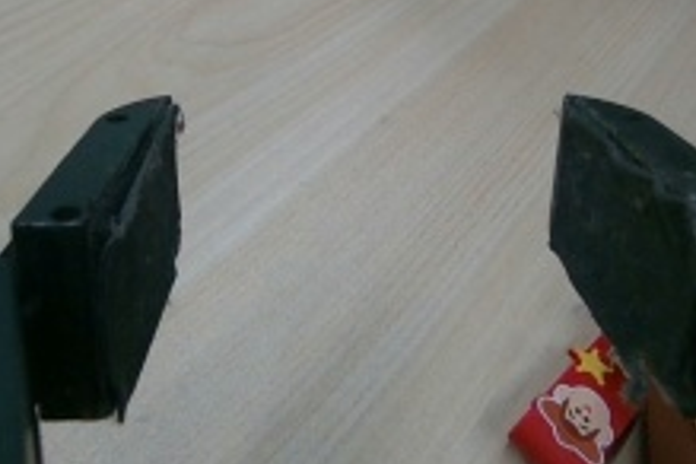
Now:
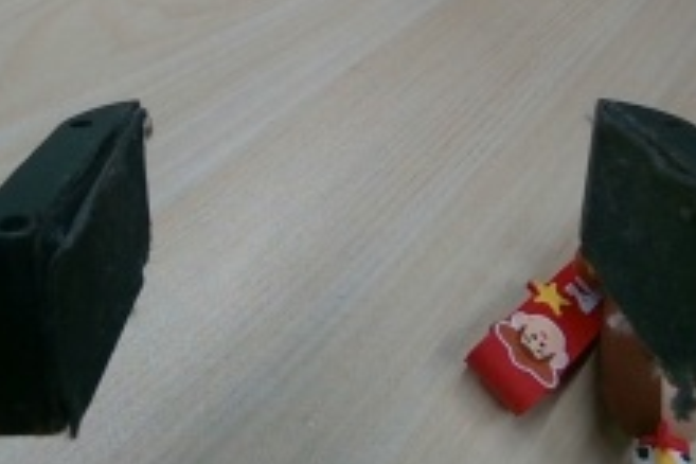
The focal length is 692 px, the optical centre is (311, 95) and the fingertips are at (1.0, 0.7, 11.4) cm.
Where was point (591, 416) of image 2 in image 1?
out of view
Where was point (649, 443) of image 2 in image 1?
out of view
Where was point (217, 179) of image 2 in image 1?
[252, 245]
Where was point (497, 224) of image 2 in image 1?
[534, 283]
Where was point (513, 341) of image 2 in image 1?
[556, 418]
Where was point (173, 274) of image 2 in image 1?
[213, 348]
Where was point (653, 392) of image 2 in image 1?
out of view
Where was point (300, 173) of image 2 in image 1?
[334, 235]
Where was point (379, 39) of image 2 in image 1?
[408, 87]
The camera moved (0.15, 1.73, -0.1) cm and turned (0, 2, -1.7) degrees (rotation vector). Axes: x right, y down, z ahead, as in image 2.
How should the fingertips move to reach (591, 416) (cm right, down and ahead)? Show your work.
Match in image 1: out of view, so can't triangulate
Estimated depth ≈ 15.6 cm
Right of the camera = (x − centre x) × depth ÷ focal length = (591 − 311) × 15.6 ÷ 692 = 6.3 cm
Down from the camera = (y − centre y) × depth ÷ focal length = (416 − 95) × 15.6 ÷ 692 = 7.2 cm
Offset = (right, down, depth) − fingertips = (6.3, 7.2, 15.6) − (1.0, 0.7, 11.4) = (5.3, 6.5, 4.2) cm
If I closed now, would that point be between the fingertips? no
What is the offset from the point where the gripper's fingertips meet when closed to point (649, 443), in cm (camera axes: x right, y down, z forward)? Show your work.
Match in image 1: out of view, so can't triangulate
Estimated depth ≈ 13.8 cm
Right of the camera = (x − centre x) × depth ÷ focal length = (649 − 311) × 13.8 ÷ 692 = 6.7 cm
Down from the camera = (y − centre y) × depth ÷ focal length = (443 − 95) × 13.8 ÷ 692 = 6.9 cm
Offset = (right, down, depth) − fingertips = (6.7, 6.9, 13.8) − (1.0, 0.7, 11.4) = (5.7, 6.2, 2.4) cm
If I closed now, would that point be between the fingertips? no
